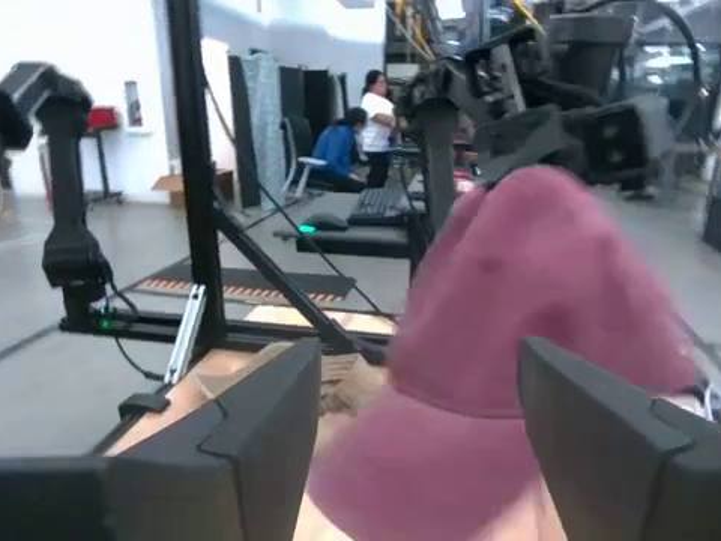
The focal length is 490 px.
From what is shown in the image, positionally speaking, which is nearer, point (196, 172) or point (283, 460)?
point (283, 460)

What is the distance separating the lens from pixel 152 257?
12.957 ft

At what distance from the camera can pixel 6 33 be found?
4997 mm

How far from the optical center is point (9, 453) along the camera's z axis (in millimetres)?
1790

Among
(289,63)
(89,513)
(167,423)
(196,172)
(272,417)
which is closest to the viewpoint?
(89,513)

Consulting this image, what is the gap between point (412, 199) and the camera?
4.113ft

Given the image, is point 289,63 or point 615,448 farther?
point 289,63

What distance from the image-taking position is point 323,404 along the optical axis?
61.8 centimetres

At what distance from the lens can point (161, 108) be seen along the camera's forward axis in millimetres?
5321

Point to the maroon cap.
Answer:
(532, 286)

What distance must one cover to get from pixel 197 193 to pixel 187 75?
0.158m

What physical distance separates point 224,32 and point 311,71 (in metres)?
1.014

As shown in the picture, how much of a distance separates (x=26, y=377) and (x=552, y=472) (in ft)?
8.944

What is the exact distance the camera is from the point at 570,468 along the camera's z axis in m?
0.082

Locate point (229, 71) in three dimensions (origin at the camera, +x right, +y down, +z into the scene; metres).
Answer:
(-1.394, -2.118, 5.221)

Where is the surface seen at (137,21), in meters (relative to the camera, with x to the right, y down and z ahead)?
(-2.284, -2.551, 5.047)

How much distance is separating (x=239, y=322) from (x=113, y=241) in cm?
404.3

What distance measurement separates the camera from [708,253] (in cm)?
418.2
